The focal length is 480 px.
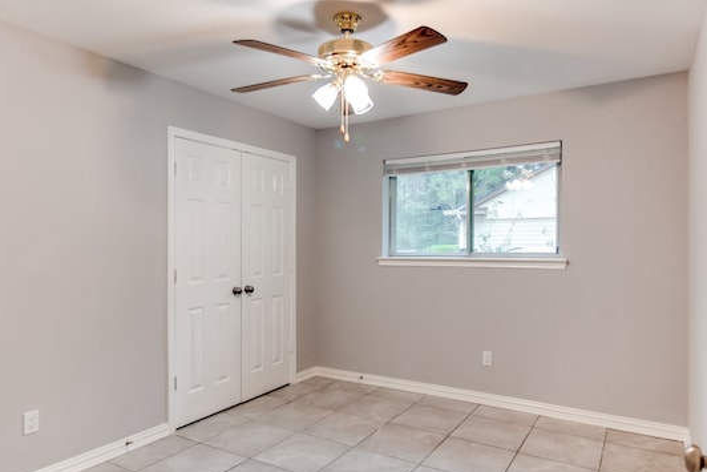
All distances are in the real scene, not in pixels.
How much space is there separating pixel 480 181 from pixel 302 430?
2.42 meters

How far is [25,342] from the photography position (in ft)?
8.36

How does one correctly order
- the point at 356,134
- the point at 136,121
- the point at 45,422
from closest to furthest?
1. the point at 45,422
2. the point at 136,121
3. the point at 356,134

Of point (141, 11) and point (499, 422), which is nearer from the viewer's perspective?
point (141, 11)

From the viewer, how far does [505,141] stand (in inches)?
148

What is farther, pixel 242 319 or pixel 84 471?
pixel 242 319

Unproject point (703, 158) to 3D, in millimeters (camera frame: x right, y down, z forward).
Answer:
(1761, -388, 2371)

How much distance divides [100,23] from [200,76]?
84 cm

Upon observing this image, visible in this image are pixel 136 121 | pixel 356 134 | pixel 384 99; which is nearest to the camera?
pixel 136 121

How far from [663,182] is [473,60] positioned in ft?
5.10

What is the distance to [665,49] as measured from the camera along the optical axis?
108 inches

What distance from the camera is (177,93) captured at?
11.1 ft

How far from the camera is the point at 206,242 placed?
3.59 m

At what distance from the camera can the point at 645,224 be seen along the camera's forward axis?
128 inches

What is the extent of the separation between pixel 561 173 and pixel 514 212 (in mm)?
480

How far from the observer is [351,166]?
4571 mm

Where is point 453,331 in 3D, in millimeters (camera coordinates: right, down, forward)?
(841, 799, 3983)

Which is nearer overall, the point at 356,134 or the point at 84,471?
the point at 84,471

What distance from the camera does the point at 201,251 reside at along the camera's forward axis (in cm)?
354

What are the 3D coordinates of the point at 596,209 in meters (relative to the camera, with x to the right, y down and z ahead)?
(1.76, -0.19, 3.42)

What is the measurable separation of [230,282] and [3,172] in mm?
1734

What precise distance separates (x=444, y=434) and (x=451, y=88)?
2288 millimetres

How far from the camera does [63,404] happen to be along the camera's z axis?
272cm
